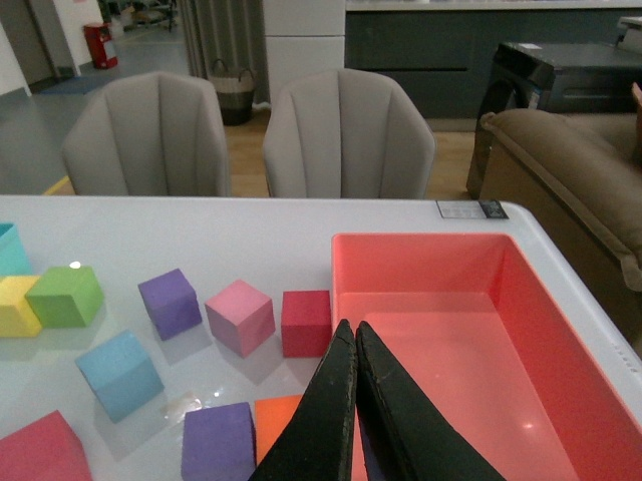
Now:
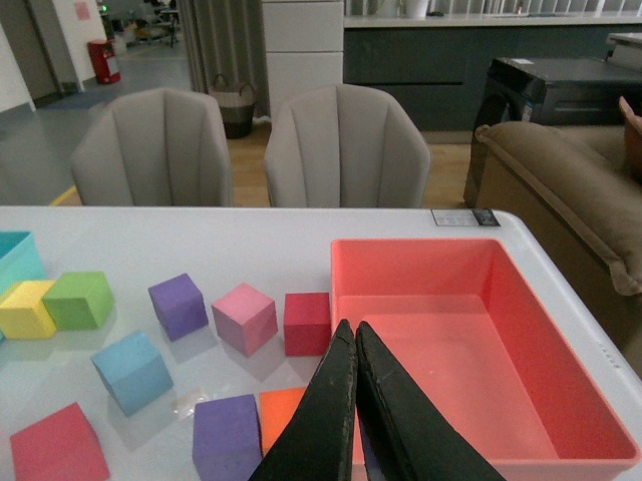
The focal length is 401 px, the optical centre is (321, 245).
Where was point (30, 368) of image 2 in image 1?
[13, 369]
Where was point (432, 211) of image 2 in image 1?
[437, 203]
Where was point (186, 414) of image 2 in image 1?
[176, 420]
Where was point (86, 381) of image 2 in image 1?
[72, 383]
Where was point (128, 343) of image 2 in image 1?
[115, 344]
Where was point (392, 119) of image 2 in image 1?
[396, 106]
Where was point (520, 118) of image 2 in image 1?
[526, 106]
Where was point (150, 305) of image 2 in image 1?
[141, 302]
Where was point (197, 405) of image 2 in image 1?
[187, 414]
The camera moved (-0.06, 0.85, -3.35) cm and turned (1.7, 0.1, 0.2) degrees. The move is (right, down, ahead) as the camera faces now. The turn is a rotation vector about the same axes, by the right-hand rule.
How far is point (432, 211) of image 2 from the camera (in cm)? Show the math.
In image 1: (437, 203)
Lens distortion: small
Without the rotation = (437, 203) rotated by (-1.7, -0.1, -0.2) degrees = (436, 215)
Disparity in x = 436 - 432 = 4 px, too small to triangulate
Depth by eye ≈ 88.7 cm
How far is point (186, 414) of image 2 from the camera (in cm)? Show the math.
In image 1: (176, 420)
Lens distortion: small
Without the rotation = (176, 420) rotated by (-1.7, -0.1, -0.2) degrees = (174, 435)
Disparity in y = 435 - 414 = 21 px
Pixels from centre = 435 - 245 = 190 px
Depth = (focal length × move down - pixels from centre × move ahead) / disparity = (401 × 0.85 - 190 × (-3.35)) / 21 = (340.85 - (-636.5)) / 21 = 977.35 / 21 = 46.5 cm
